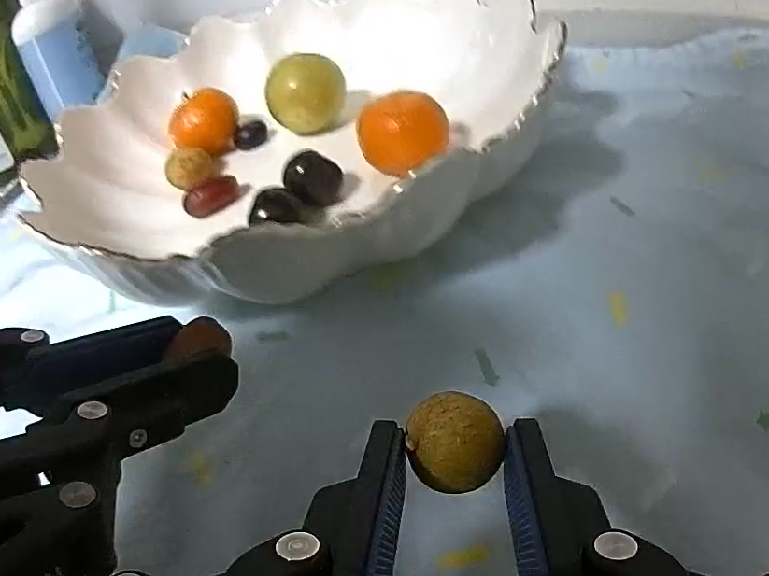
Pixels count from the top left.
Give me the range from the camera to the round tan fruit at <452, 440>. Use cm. 11.2 cm
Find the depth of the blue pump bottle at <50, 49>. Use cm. 34.6 cm
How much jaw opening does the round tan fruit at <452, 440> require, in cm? 2.1 cm
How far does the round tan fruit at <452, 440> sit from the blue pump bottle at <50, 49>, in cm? 44.9 cm
